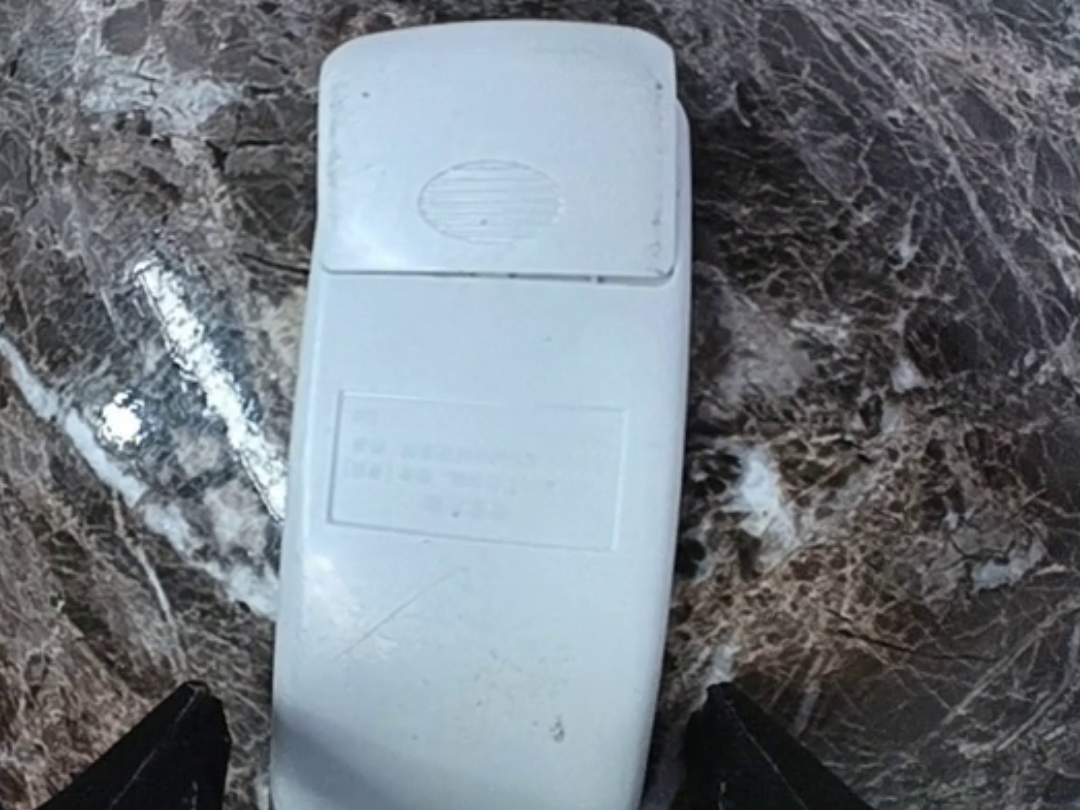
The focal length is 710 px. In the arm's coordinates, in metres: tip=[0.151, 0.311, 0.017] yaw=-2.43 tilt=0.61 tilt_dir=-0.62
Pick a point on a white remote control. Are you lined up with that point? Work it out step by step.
White remote control: pixel (488, 459)
Spot straight below the gripper: (460, 726)
Gap right in the picture ~ 0.006 m
Gap up in the picture ~ 0.040 m
Picture right, in the arm's axes = (cos(yaw), sin(yaw)) = (cos(-2.43), sin(-2.43)) = (-0.757, -0.653)
Picture up, in the arm's axes = (-sin(yaw), cos(yaw)) = (0.653, -0.757)
Move = gap right * picture right + gap up * picture up = 0.006 * (-0.757, -0.653) + 0.040 * (0.653, -0.757) = (0.022, -0.034) m
Target = tip + move = (0.151, 0.311) + (0.022, -0.034) = (0.173, 0.277) m
Distance to move = sqrt(0.022**2 + (-0.034)**2) = 0.040 m
Lined up (within 0.02 m)? 0.040 >= 0.02, so no
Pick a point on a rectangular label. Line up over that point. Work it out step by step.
Rectangular label: pixel (424, 468)
Spot straight below the gripper: (460, 726)
Gap right in the picture ~ -0.003 m
Gap up in the picture ~ 0.038 m
Picture right, in the arm's axes = (cos(yaw), sin(yaw)) = (cos(-2.43), sin(-2.43)) = (-0.757, -0.653)
Picture up, in the arm's axes = (-sin(yaw), cos(yaw)) = (0.653, -0.757)
Move = gap right * picture right + gap up * picture up = -0.003 * (-0.757, -0.653) + 0.038 * (0.653, -0.757) = (0.027, -0.027) m
Target = tip + move = (0.151, 0.311) + (0.027, -0.027) = (0.178, 0.284) m
Distance to move = sqrt(0.027**2 + (-0.027)**2) = 0.038 m
Lined up already (within 0.02 m)? 0.038 >= 0.02, so no
